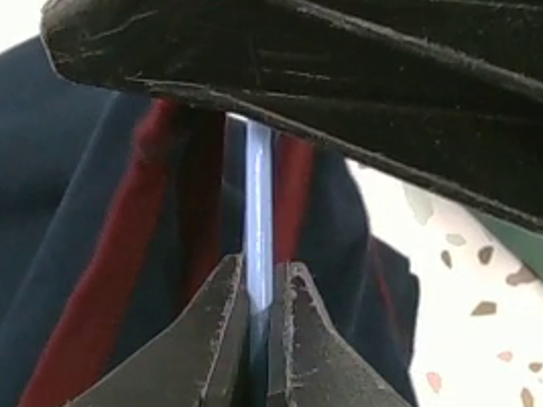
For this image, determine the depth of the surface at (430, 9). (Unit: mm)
92

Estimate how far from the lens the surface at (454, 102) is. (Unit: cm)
10.8

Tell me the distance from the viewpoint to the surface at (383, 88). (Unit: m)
0.109

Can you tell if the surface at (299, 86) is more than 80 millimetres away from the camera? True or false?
true

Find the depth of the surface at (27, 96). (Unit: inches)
11.8

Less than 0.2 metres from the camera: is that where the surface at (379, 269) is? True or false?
false

